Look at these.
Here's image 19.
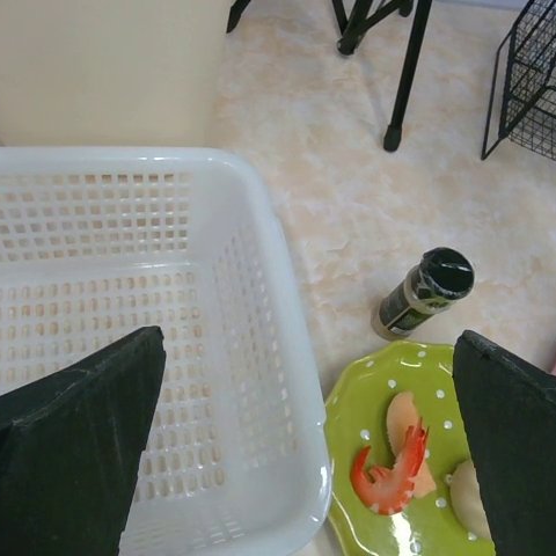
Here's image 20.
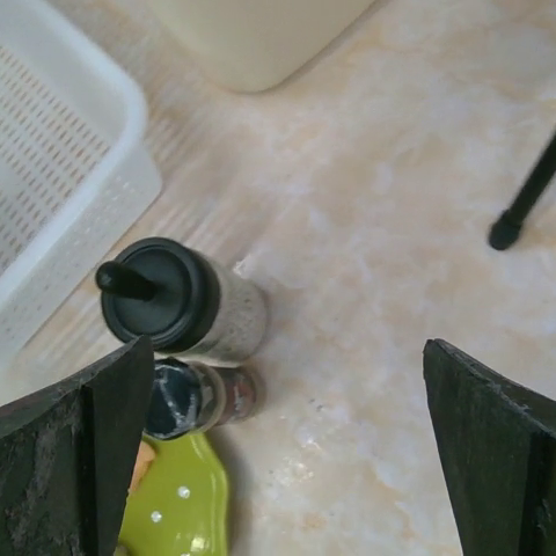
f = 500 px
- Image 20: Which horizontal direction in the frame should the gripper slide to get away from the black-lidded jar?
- right
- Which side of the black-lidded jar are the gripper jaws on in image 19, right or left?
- left
